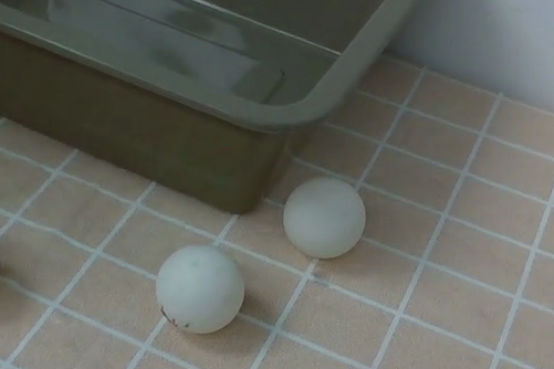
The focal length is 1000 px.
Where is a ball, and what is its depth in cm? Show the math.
Location: (201, 277)
Opposite edges: (200, 245), (200, 333)
Span in pixels = 333 − 245 = 88 px
Physical span ≈ 3.8 cm
Depth = focal length × physical span ÷ span in pixels = 1000 × 3.8 ÷ 88 = 43.2 cm
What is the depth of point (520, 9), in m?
0.583
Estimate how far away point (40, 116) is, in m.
0.531
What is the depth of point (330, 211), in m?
0.477
